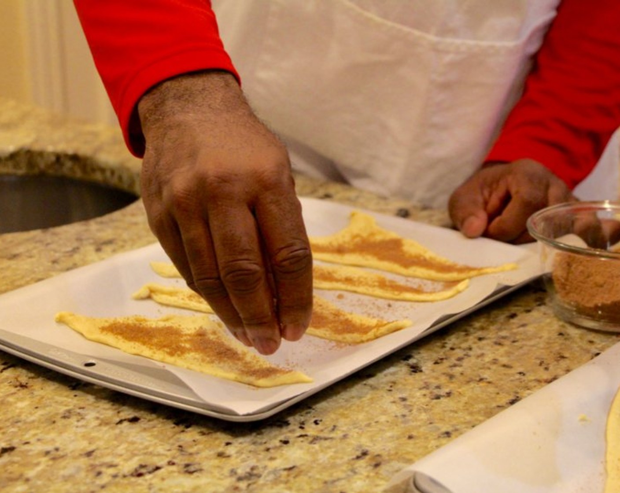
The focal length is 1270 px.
What's the depth of the red sleeve cuff near column 156, row 78 in this frame, in inches? Return JSON.
Answer: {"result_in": 31.7}
Which one is deeper in the image, point column 274, row 211 or point column 364, row 221? Return JSON.
Answer: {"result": "point column 364, row 221"}
At what distance from the camera does point column 304, row 382 appear, in inches? Return JSON.
Answer: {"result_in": 31.2}
